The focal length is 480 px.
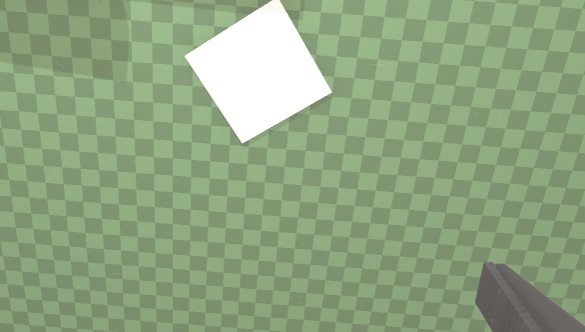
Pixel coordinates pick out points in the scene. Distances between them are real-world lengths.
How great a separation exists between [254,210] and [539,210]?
25.7 cm

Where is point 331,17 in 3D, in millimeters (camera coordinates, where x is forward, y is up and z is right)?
(378, 116, 30)

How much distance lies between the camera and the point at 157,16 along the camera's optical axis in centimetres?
37.3

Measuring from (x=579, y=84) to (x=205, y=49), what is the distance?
30.5 cm

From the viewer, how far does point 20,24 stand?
1.217ft

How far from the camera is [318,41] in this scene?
0.385 metres

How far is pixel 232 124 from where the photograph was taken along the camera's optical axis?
407 millimetres

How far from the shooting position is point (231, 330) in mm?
496

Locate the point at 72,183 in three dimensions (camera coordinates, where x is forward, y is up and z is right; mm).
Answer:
(426, -16, -200)

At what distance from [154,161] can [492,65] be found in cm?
29.4

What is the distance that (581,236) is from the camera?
0.463 m

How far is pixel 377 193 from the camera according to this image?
0.440m

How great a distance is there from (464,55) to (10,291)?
1.571 feet

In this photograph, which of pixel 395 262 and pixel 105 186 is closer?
pixel 105 186

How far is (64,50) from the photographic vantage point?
0.380 metres
